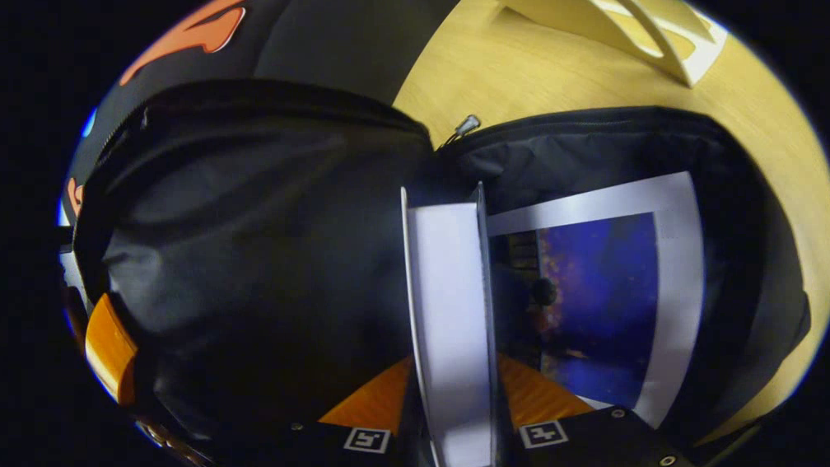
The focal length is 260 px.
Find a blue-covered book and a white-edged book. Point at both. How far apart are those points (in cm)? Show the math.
Blue-covered book: at (617, 293), depth ≈ 12.1 cm
White-edged book: at (449, 318), depth ≈ 11.2 cm
Difference in the image plane ≈ 9.2 cm
Depth difference = 12.1 − 11.2 = 0.9 cm
Straight-line distance = √(difference in the image plane² + depth difference²) = √(9.2² + 0.9²) = 9.2 cm
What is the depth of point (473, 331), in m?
0.112
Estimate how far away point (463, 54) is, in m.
0.278
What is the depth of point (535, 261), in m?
0.170
